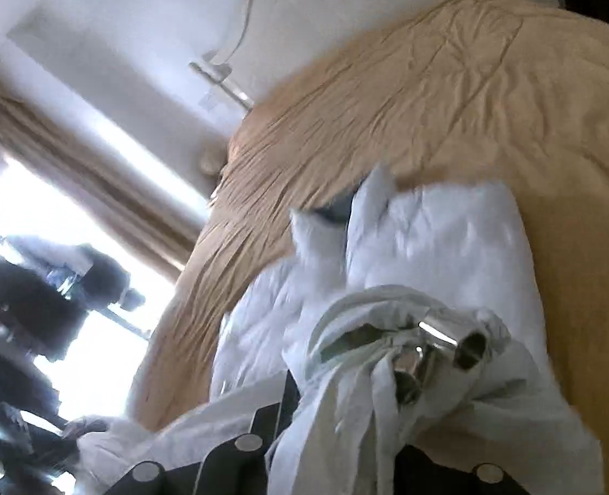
[INFO] point 199,144 camera distance (metres): 2.1
[INFO] estimated depth of point 52,395 (metres): 1.0
[INFO] point 234,16 ↔ point 225,463 distance (metres): 1.8
[INFO] point 479,48 vs point 234,16 farther: point 234,16
[INFO] estimated depth of point 191,27 (metres): 1.4
